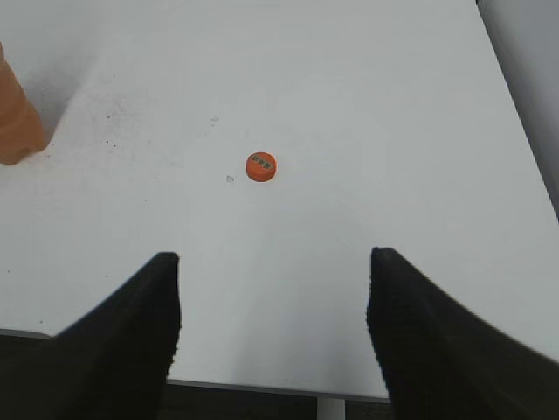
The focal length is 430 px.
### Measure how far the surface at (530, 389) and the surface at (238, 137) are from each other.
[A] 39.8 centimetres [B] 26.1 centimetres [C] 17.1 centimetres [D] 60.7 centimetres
[A]

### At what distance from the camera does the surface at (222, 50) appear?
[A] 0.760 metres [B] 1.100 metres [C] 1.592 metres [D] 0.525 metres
[D]

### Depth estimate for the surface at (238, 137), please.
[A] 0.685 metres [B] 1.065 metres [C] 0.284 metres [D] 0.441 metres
[D]

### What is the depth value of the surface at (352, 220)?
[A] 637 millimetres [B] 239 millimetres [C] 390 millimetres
[C]

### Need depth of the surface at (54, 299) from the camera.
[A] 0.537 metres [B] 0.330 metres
[B]

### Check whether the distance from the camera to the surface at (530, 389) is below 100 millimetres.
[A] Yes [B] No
[A]

